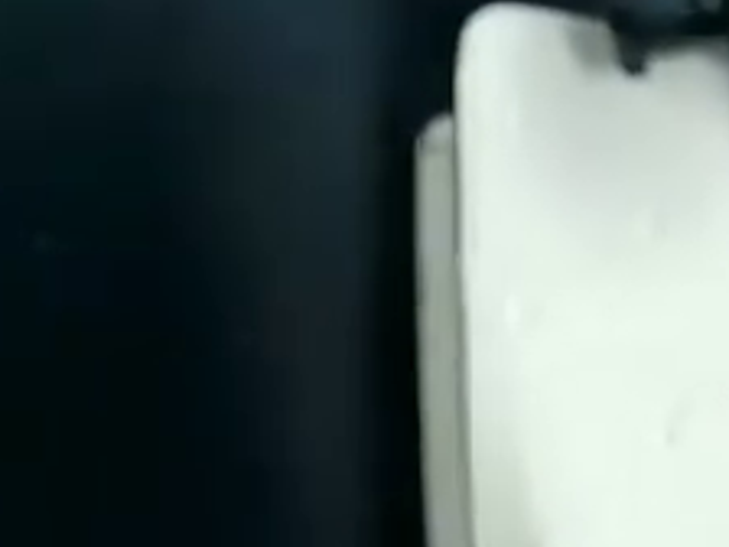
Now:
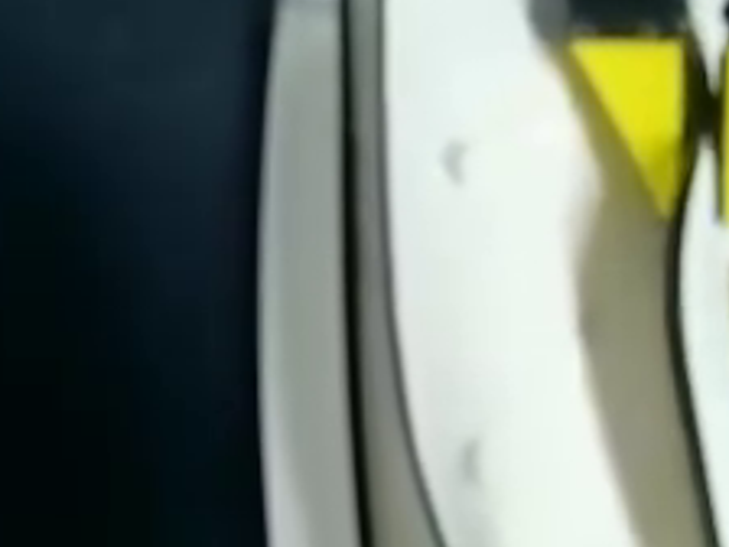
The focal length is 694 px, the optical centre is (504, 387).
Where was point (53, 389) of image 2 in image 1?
[281, 450]
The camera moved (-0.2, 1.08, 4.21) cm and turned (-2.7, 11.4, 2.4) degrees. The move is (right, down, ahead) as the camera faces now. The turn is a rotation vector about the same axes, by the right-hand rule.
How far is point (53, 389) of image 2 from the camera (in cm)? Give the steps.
Same point in image 1: (281, 450)
Lens distortion: too large to triangulate
Depth ≈ 11.2 cm
